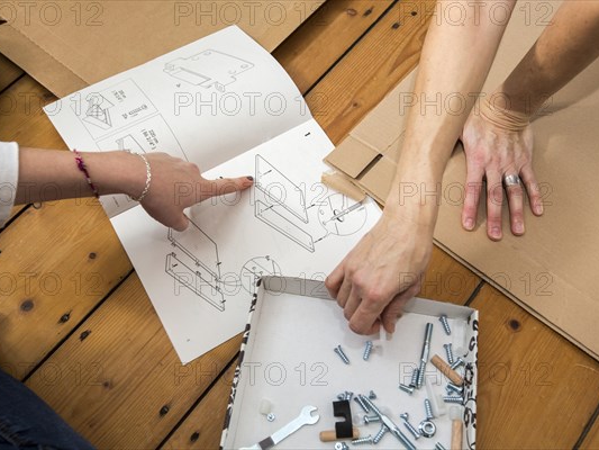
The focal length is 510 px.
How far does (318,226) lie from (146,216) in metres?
0.22

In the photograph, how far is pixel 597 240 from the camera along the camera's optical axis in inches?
25.3

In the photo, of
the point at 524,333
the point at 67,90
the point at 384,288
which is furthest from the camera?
the point at 67,90

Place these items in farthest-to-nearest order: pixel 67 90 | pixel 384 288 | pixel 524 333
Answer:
1. pixel 67 90
2. pixel 524 333
3. pixel 384 288

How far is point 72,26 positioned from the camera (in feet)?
2.50

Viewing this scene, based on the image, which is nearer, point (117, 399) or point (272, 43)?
point (117, 399)

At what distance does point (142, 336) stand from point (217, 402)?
0.38 ft

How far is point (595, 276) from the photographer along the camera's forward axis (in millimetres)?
625

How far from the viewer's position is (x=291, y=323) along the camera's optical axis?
0.59m

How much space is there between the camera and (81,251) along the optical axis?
2.10ft

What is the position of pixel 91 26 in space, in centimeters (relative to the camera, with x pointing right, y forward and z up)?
(-31, 76, 30)

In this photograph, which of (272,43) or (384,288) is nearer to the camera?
(384,288)

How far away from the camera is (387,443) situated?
0.54m

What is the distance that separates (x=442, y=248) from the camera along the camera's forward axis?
0.65m

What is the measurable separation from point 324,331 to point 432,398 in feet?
0.44

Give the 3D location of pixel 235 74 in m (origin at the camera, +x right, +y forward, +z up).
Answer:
(-0.09, 0.73, 0.21)

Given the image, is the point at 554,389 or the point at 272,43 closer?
the point at 554,389

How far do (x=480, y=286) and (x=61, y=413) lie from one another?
506mm

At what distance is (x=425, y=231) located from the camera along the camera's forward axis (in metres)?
0.53

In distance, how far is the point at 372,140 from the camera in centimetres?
70

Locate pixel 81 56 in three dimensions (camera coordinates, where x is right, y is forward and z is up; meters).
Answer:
(-0.32, 0.74, 0.24)

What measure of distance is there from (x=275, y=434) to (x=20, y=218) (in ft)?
1.38

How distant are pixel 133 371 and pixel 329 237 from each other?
0.93ft
